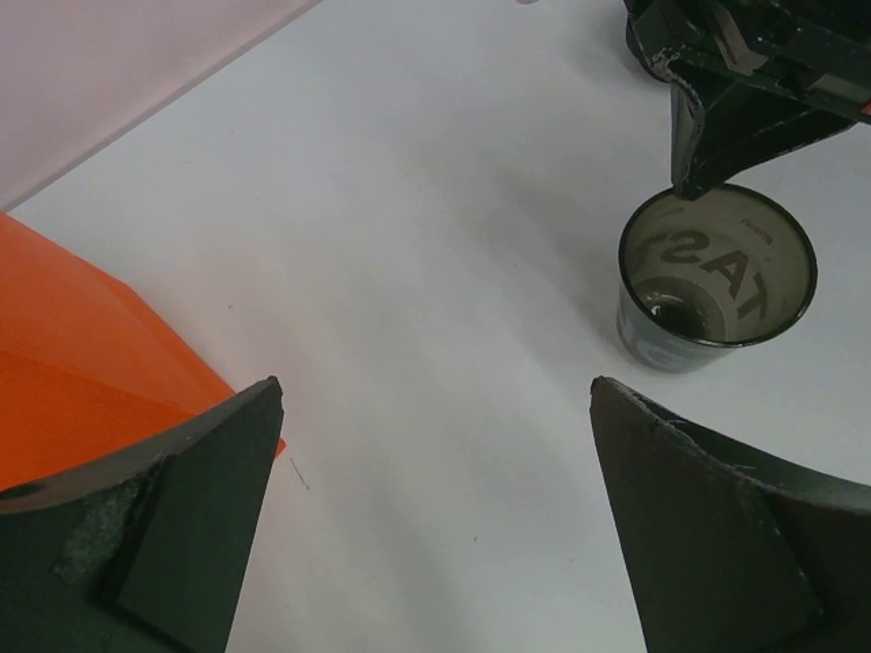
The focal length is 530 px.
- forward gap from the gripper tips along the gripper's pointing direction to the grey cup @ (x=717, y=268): 13.9 cm
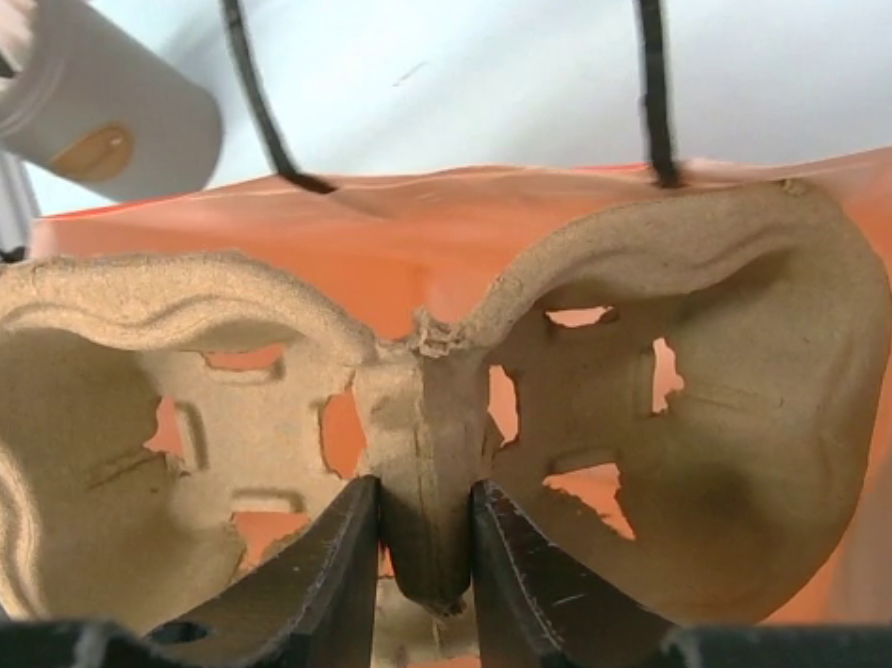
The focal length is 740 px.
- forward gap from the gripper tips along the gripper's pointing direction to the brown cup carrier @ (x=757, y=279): 4.2 cm
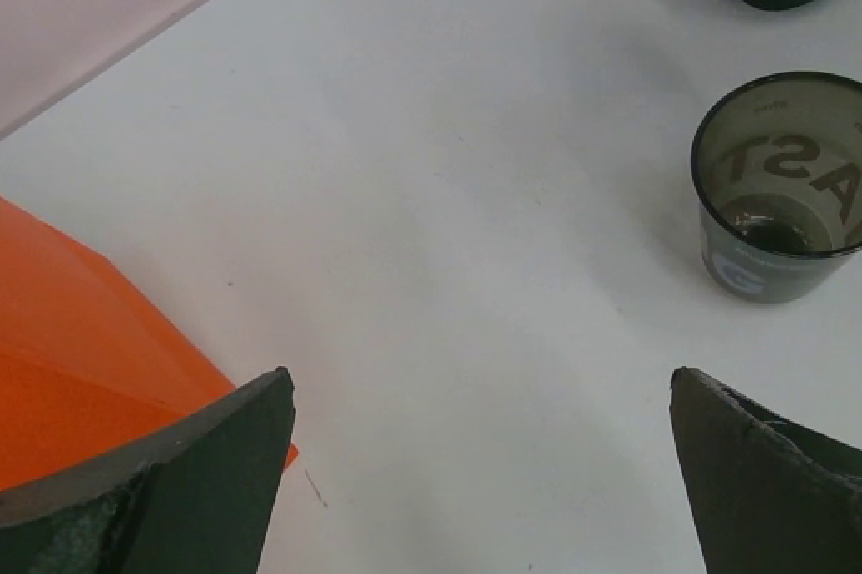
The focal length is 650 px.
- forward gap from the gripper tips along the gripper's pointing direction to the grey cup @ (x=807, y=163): 16.9 cm
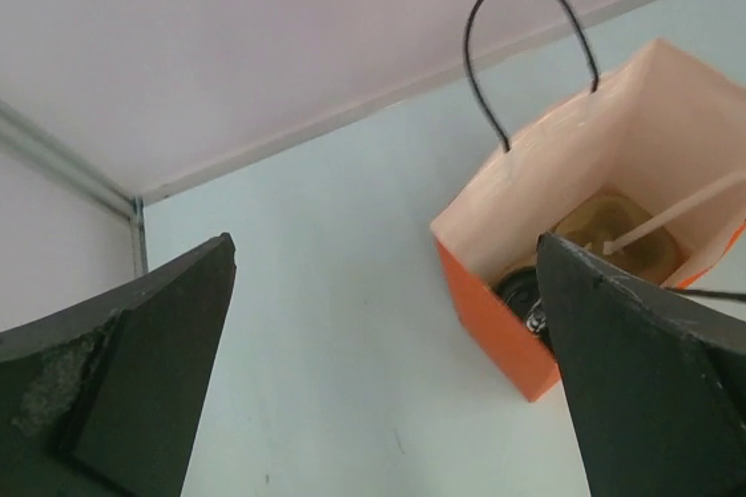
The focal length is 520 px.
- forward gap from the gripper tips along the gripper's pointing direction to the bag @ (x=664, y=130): 21.1 cm
